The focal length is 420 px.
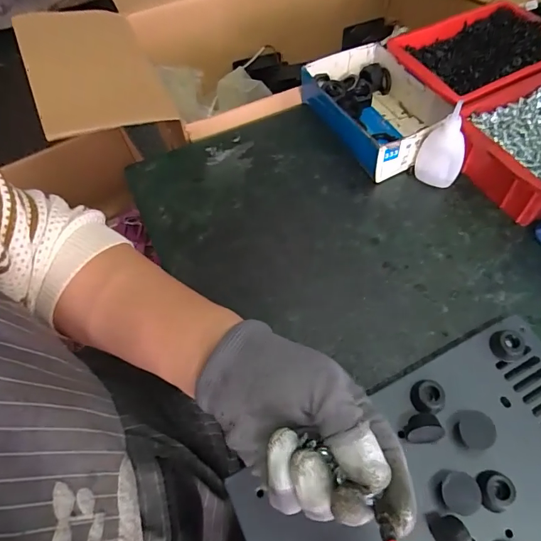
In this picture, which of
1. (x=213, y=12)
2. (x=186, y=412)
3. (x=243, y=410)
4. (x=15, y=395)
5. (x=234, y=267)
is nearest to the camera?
(x=15, y=395)

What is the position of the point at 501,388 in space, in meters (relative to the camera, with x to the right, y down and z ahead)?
(0.179, 0.091, 0.312)

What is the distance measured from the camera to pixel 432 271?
384mm

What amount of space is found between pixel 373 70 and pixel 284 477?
1.550 ft

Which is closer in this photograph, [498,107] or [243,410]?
[243,410]

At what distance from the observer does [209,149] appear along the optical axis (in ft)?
1.570

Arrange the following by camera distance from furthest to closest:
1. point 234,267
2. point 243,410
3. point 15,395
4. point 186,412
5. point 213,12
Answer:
point 213,12, point 186,412, point 234,267, point 243,410, point 15,395

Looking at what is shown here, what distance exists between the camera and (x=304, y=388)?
225 mm

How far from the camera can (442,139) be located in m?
0.386

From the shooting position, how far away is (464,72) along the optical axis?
462 mm

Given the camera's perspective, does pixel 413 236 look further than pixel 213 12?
No

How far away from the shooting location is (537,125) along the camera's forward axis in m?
0.421

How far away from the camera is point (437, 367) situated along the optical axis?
32.5 cm

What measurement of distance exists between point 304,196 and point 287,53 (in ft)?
1.561

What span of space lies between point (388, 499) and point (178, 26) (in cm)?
69.7

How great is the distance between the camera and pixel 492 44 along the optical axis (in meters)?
0.481

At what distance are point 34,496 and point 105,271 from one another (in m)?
0.142

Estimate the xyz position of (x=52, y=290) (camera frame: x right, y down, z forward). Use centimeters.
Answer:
(-15.0, 1.3, 30.6)

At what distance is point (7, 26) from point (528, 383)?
2.369m

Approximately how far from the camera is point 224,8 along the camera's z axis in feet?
2.174

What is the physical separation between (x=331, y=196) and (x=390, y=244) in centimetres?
8.3

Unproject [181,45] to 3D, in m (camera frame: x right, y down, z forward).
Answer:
(-0.142, -0.365, 0.683)

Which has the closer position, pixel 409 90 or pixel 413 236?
pixel 413 236
